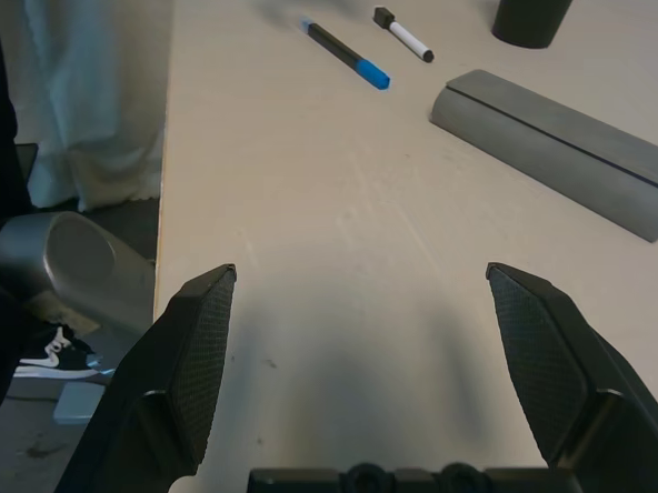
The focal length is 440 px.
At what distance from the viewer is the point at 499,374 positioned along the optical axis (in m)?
0.18

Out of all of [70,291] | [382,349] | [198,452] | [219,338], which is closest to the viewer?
[198,452]

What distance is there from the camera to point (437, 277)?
21.7 centimetres

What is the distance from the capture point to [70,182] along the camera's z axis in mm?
1282

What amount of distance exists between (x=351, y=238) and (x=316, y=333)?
62mm

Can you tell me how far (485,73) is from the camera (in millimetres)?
320

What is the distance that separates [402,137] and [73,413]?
0.91 meters

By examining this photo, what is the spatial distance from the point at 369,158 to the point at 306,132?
0.158ft

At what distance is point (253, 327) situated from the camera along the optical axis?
7.39 inches

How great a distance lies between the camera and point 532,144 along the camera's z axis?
0.905 ft

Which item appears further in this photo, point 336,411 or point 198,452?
point 336,411

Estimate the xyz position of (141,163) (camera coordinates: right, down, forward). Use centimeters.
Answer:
(-57.1, -25.2, 132.6)

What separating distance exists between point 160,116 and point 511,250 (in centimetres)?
124.5

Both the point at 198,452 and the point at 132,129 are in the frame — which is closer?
the point at 198,452

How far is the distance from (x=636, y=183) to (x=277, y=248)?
0.20 meters

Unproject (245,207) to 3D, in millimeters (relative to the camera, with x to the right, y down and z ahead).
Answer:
(-46, -22, 240)

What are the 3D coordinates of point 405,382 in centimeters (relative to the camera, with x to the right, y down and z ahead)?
(3.1, 5.5, 17.6)

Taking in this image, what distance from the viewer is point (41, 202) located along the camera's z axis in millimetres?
1288

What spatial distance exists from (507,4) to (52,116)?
3.820ft

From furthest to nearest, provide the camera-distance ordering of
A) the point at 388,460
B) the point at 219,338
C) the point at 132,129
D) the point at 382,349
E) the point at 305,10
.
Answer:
the point at 132,129 → the point at 305,10 → the point at 382,349 → the point at 388,460 → the point at 219,338

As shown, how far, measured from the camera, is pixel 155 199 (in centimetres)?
140.0

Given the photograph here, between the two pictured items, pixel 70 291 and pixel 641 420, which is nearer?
pixel 641 420

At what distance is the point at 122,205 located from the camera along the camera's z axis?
4.464 ft
